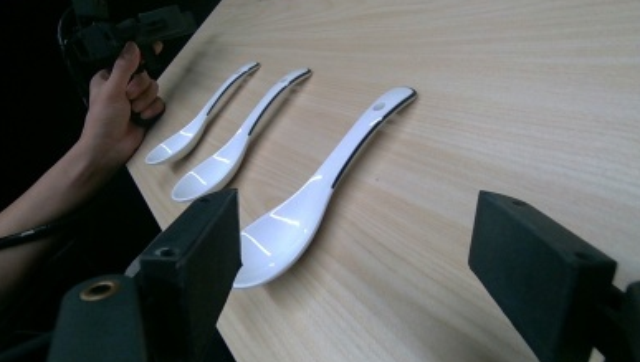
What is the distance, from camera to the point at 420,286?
0.13 meters

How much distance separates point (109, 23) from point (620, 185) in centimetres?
41.6

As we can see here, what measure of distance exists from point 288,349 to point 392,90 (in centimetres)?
13.9

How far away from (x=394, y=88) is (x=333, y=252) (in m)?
0.09

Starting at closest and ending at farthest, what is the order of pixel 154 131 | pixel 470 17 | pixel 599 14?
pixel 599 14 < pixel 470 17 < pixel 154 131

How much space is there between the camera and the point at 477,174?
14.4cm

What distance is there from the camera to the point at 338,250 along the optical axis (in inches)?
6.57

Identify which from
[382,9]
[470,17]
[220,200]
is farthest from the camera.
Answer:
[382,9]

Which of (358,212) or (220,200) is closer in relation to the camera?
(220,200)

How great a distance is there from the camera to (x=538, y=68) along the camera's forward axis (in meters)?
0.15

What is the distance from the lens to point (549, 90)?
143 mm

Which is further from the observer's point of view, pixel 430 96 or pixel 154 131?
pixel 154 131

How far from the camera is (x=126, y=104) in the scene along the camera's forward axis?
0.40 metres

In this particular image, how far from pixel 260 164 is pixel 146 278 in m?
0.18

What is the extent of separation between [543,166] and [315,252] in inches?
4.05

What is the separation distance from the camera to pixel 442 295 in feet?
0.42

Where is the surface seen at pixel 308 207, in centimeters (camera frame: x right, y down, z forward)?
(-0.6, 1.3, 17.6)

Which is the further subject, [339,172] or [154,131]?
[154,131]

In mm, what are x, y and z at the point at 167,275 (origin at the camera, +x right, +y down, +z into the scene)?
(-28, 17, 66)

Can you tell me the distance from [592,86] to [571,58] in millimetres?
18

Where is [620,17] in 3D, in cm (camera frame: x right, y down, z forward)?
(11.8, -6.4, 14.1)

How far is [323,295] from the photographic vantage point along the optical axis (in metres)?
0.16

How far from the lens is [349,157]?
0.18m
